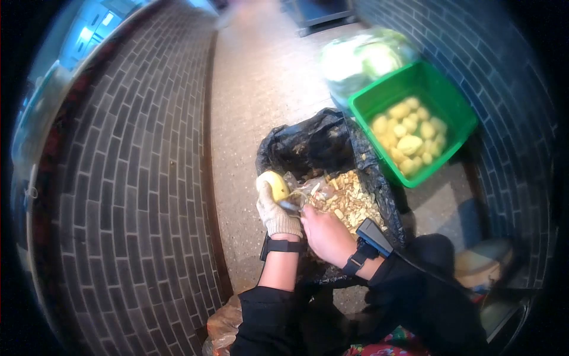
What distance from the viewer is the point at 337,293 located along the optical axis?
0.723 metres

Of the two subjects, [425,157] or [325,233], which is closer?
[325,233]

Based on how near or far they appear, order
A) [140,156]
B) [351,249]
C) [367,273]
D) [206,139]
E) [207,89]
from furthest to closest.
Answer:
[207,89]
[206,139]
[140,156]
[351,249]
[367,273]

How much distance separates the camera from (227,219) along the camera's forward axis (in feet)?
3.175

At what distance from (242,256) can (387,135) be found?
0.932 meters

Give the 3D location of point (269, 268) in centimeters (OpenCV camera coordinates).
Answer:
(-3.2, 16.5, 31.4)

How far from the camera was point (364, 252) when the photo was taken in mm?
249

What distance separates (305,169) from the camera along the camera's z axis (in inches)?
32.48

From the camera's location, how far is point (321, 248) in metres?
0.284

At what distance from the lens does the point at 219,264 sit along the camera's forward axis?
0.877 meters

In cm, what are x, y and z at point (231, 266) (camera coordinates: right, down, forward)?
(-31.3, 48.4, 91.0)

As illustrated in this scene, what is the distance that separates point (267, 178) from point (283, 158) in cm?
31.7

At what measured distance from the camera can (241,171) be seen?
3.369 ft

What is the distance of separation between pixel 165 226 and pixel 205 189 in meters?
0.360

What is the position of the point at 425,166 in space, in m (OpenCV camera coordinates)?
(0.583, -0.058, 0.604)

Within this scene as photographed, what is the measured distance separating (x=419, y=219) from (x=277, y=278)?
0.737 metres

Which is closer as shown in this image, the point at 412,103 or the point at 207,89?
the point at 412,103

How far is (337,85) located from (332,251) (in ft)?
2.362

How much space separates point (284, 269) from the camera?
0.315 meters

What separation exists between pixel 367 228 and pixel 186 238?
0.790m

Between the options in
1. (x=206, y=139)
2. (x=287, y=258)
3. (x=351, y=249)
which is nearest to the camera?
(x=351, y=249)

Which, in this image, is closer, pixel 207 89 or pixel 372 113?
pixel 372 113

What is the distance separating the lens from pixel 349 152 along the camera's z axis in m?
0.690
